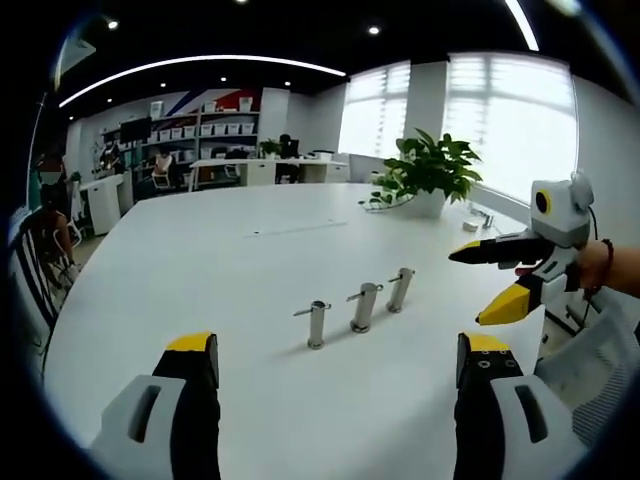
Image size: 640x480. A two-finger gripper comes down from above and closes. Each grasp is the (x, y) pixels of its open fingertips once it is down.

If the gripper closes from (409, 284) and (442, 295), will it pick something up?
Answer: No

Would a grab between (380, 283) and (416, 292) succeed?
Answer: Yes

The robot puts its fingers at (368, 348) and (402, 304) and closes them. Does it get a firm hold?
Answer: No

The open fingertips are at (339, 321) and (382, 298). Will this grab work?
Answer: Yes

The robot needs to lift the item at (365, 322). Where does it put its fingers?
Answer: [[346, 295], [381, 321]]

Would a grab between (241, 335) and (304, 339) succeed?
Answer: No

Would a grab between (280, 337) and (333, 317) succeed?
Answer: Yes

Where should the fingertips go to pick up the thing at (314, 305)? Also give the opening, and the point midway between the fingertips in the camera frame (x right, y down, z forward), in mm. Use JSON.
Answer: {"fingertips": [[278, 325], [338, 325]], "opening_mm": 62, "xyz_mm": [-25, 86, 208]}

